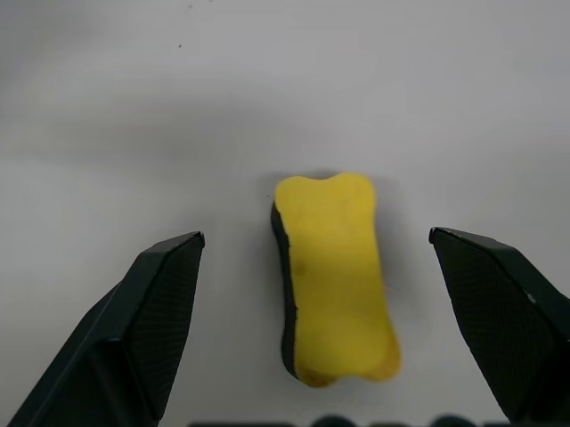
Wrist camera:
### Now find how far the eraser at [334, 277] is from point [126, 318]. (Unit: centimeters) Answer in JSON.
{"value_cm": 7}

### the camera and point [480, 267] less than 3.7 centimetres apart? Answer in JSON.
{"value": false}

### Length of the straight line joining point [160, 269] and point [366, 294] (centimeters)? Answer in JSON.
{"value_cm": 7}

